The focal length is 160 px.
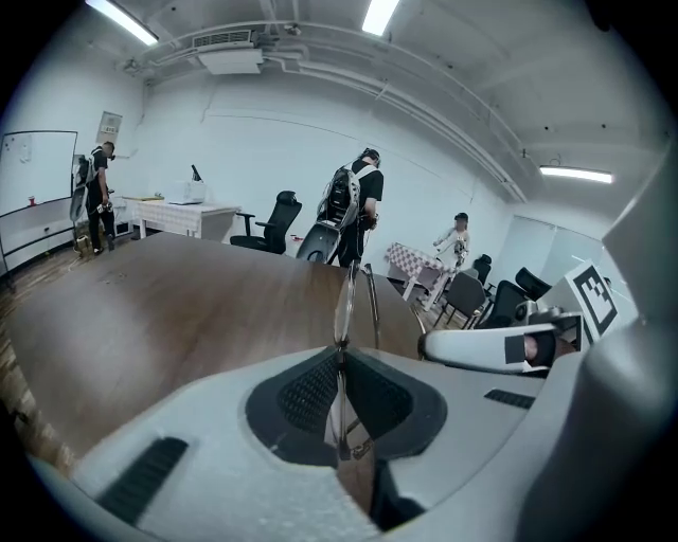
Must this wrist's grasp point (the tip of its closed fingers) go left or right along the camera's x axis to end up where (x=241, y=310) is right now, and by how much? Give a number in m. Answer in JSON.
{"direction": "left", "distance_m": 0.240}

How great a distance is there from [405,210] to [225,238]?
2.93 m

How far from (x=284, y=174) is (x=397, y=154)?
175.4cm

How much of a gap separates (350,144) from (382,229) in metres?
1.40

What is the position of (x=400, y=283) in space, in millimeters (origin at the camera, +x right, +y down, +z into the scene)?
(1170, 295, 2902)

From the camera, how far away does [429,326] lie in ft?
5.99

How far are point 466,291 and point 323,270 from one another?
1.63 meters

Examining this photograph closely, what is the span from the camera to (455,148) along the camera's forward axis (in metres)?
2.14

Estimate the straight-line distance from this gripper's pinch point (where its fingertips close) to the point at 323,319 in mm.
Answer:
304

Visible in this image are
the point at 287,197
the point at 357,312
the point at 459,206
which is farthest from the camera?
the point at 459,206

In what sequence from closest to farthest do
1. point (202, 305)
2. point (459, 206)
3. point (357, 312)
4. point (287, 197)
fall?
point (202, 305)
point (357, 312)
point (287, 197)
point (459, 206)

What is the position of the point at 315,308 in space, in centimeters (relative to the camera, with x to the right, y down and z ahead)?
(-6.6, 11.4, 43.3)

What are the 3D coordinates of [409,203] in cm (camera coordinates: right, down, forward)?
(116.0, -105.5, 241.3)

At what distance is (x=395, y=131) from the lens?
197.9 centimetres

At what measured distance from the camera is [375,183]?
1.13 meters

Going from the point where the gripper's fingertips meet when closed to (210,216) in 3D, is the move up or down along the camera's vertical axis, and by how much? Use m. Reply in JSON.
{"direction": "up", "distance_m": 0.625}

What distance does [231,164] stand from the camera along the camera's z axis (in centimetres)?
185.2

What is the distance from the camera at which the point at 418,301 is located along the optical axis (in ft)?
7.99

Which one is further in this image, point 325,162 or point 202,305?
point 325,162

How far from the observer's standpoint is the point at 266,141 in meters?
1.82

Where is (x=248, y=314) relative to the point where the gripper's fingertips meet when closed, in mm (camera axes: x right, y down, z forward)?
(-218, 57, 226)

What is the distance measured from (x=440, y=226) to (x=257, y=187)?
3.12 meters

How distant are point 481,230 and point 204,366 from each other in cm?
433.2

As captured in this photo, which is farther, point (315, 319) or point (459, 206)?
point (459, 206)

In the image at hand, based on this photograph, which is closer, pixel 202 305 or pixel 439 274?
pixel 202 305

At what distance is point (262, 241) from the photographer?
176.1 cm

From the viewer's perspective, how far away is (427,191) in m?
2.37
